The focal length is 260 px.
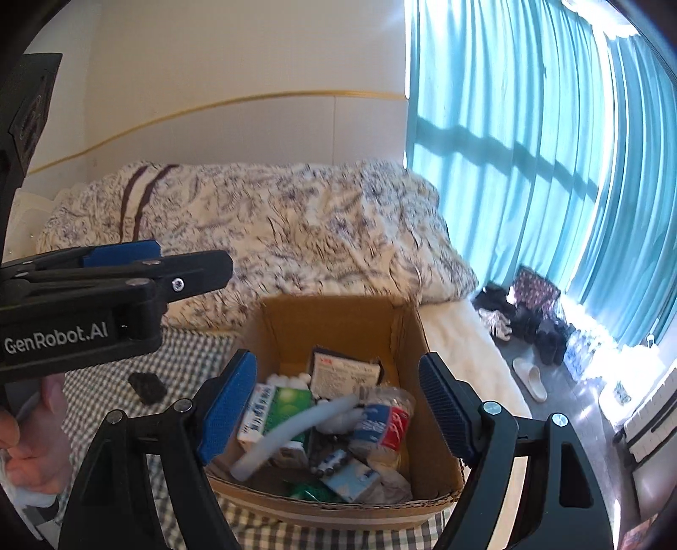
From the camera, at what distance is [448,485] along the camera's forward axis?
0.163m

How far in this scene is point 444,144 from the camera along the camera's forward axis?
1094 mm

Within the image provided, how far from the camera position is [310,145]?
1063 millimetres

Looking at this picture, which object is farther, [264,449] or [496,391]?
[496,391]

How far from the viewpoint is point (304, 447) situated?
25.0 cm

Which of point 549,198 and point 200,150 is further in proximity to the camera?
point 549,198

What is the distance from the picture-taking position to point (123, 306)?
57mm

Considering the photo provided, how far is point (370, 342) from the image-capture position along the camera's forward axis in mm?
403

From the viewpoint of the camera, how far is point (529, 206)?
3.875 ft

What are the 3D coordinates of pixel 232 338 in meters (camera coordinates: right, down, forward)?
(-0.214, 0.109, 0.490)

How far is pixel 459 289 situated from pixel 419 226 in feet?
0.595

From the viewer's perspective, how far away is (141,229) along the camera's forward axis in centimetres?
68.2

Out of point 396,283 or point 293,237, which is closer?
point 396,283

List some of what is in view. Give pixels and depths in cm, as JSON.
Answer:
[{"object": "dark booklet", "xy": [347, 372], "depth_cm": 35.6}, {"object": "open cardboard box", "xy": [338, 321], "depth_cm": 38.0}, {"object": "blue-and-red packet", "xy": [381, 418], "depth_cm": 26.6}, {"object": "green-and-white carton", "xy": [279, 401], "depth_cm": 29.7}, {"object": "slipper", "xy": [530, 380], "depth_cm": 97.8}, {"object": "white tube", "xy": [279, 435], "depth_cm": 24.3}]

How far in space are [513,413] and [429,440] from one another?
8.72 inches

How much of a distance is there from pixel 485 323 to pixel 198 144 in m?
1.819

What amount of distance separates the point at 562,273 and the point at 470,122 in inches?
51.39

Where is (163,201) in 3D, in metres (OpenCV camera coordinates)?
(-0.588, -0.279, 0.708)
